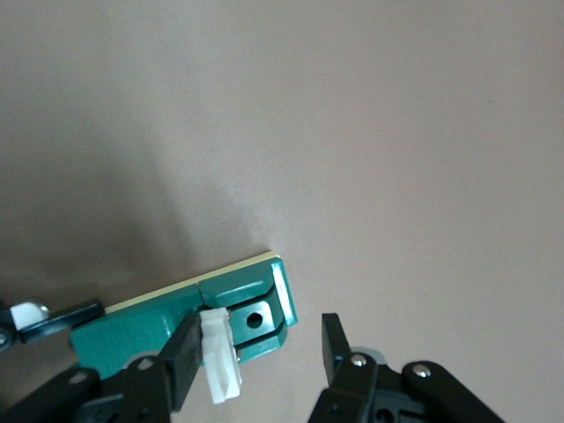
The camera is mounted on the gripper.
Camera distance of the lever @ (221, 362) in centimetres? Answer: 14.2
How far from the camera would you say the switch @ (158, 326) is in centimetres? Answer: 18.2
From where the camera stands, is the spot at (359, 315) or the spot at (5, 226) closer? Answer: spot at (5, 226)
Of the spot at (307, 30) and the spot at (58, 140), which is a longer way from the camera? Answer: spot at (307, 30)
